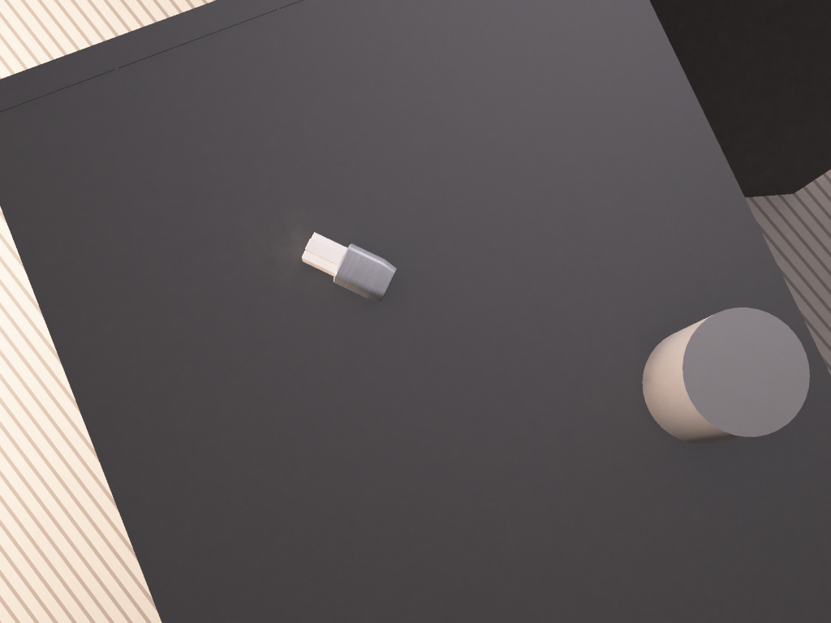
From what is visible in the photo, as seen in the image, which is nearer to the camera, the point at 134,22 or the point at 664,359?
the point at 664,359

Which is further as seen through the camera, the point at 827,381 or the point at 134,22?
the point at 134,22

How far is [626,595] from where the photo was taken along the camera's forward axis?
0.430 metres

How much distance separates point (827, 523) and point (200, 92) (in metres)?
0.311

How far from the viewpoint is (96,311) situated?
43.3 cm

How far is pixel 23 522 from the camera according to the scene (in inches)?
39.58

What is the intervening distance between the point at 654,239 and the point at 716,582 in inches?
5.56

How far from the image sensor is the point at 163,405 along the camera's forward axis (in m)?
0.429

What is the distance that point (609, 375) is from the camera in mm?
444

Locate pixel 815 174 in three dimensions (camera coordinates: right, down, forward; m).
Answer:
(0.382, -0.131, 1.037)

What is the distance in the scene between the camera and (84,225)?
439mm

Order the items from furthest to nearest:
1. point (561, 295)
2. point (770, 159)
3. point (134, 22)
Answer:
point (134, 22), point (770, 159), point (561, 295)

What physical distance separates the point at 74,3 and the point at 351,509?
83.1 centimetres

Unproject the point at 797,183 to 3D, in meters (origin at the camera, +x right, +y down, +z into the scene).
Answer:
(0.375, -0.125, 1.068)

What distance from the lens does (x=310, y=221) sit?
17.55 inches

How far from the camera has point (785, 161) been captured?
0.980 metres

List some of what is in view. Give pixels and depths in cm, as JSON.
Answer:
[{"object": "cylinder", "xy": [727, 377], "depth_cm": 39.3}]

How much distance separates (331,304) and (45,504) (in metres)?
0.672
